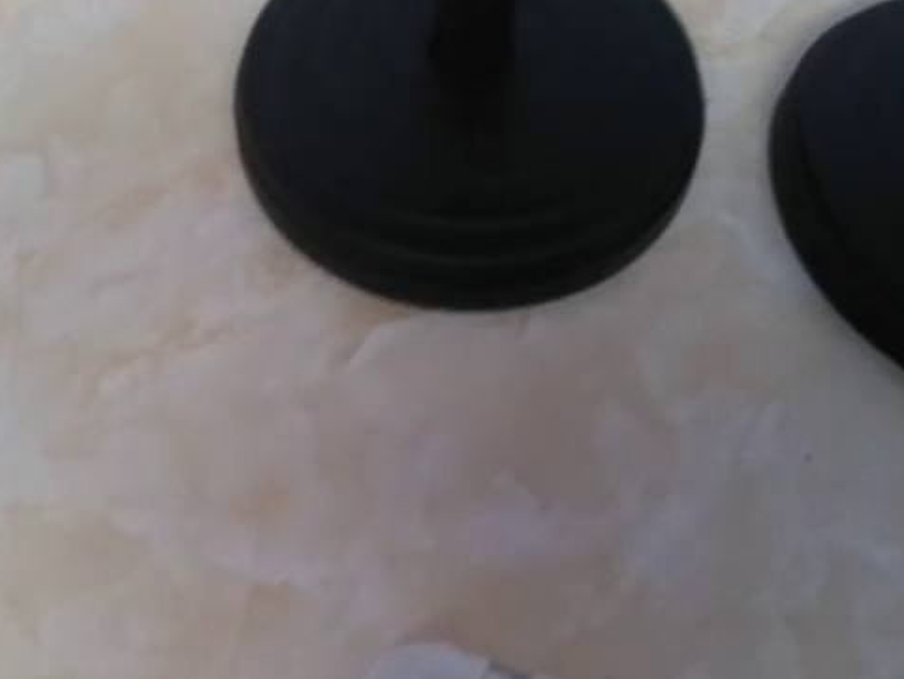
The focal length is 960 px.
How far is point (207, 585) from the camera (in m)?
0.19
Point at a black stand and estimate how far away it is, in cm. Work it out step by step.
Position in the image: (465, 143)
Edge pixels: (241, 145), (700, 145)
Span in the image = 700 - 241 = 459 px
Real span ~ 10.5 cm
Depth = focal length * real span / span in the image = 960 * 10.5 / 459 = 22.0 cm
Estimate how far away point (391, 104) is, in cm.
21.1
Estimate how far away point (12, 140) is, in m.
0.23
